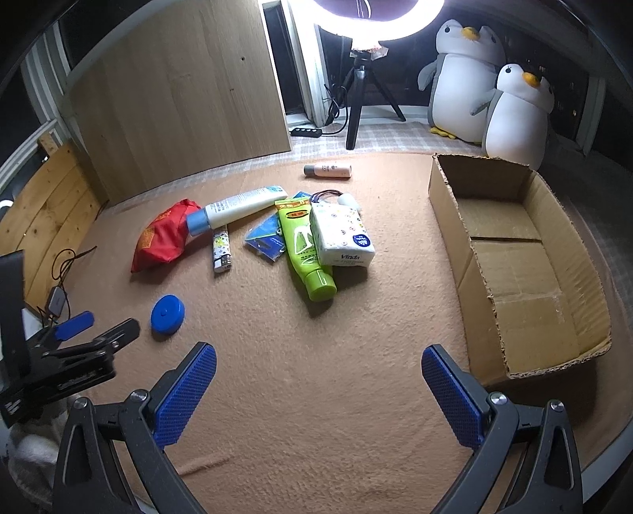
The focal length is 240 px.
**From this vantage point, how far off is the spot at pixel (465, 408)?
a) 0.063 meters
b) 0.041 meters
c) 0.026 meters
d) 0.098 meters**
a) 0.063 meters

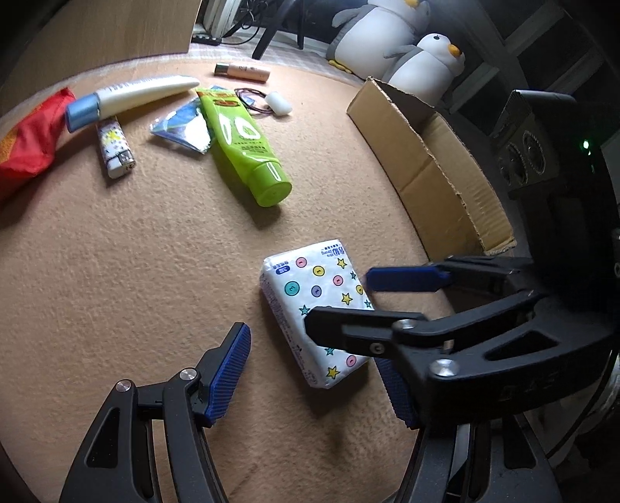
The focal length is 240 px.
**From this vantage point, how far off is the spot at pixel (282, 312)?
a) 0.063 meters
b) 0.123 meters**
b) 0.123 meters

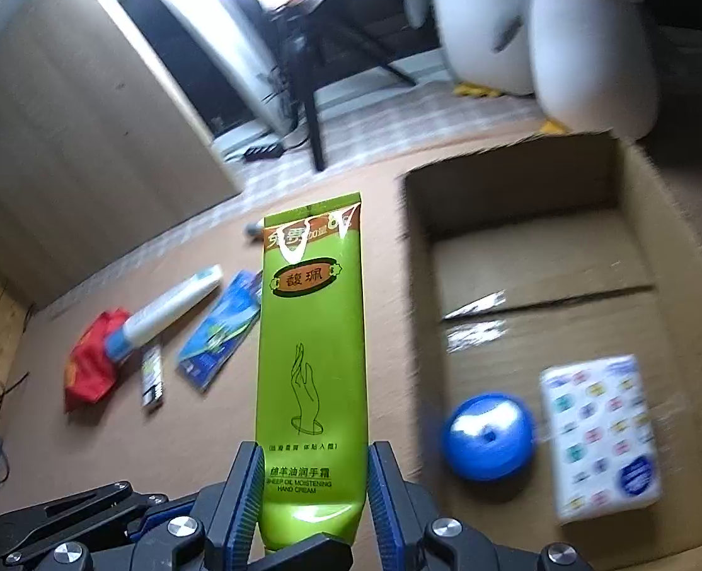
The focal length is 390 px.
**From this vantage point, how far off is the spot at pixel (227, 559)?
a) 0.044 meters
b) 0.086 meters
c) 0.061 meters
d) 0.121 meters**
c) 0.061 meters

